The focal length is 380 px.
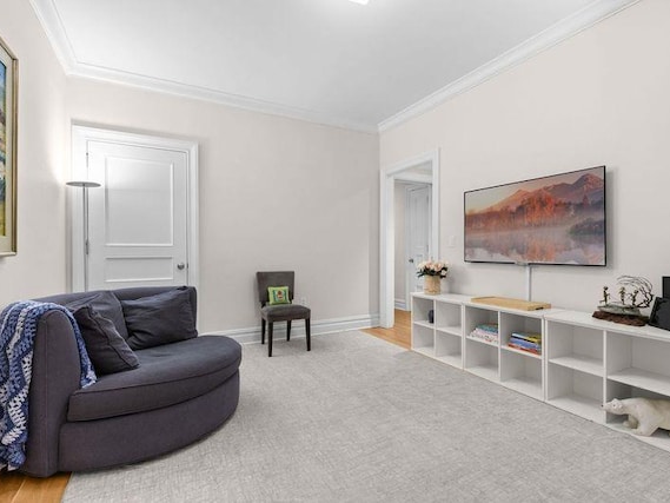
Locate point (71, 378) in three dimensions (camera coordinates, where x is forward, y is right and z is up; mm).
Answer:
(1886, -1287, -623)

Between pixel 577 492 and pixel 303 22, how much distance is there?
3443mm

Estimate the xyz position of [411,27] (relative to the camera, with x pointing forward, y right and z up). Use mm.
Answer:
(2979, 616, 1789)

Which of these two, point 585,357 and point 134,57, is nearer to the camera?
point 585,357

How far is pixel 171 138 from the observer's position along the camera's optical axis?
13.6 feet

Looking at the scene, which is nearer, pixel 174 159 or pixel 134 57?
pixel 134 57

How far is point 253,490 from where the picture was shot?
174 centimetres

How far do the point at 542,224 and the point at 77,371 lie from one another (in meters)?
3.30

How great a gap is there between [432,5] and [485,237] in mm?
2019

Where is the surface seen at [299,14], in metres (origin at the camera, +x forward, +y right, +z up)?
(2.85, -0.26, 1.79)

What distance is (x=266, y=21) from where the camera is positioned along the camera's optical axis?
9.66 ft

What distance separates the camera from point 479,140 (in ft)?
12.2

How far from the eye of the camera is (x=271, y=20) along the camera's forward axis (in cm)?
293

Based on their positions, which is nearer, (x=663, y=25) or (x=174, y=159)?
(x=663, y=25)

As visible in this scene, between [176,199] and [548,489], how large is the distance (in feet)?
13.2

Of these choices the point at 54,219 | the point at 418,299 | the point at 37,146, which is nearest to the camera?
the point at 37,146

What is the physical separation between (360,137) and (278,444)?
164 inches

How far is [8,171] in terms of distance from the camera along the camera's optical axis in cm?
223

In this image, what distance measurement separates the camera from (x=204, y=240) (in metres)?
4.28

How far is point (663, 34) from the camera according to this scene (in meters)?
2.35

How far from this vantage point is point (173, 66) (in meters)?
3.68

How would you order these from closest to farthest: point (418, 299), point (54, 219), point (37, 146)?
point (37, 146) → point (54, 219) → point (418, 299)

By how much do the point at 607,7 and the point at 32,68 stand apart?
4097mm
